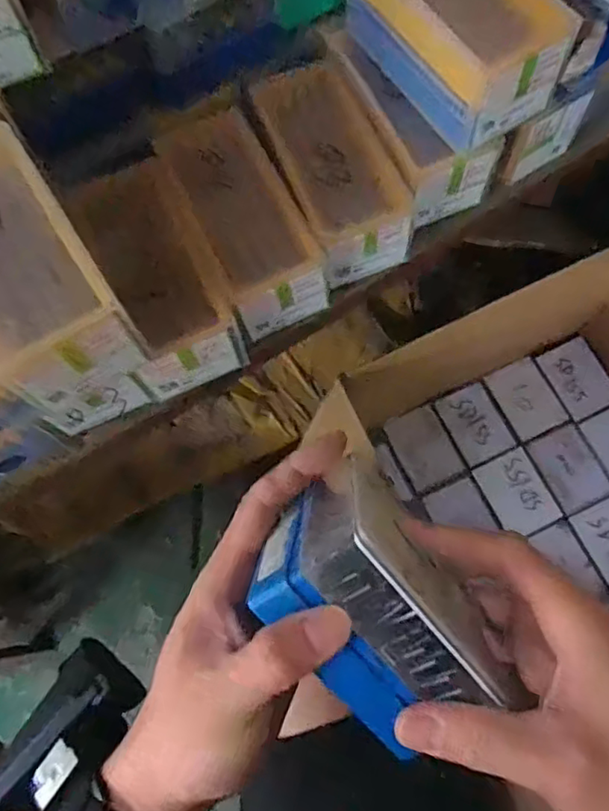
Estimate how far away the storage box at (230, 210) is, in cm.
35.1
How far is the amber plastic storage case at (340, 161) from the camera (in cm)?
35.7
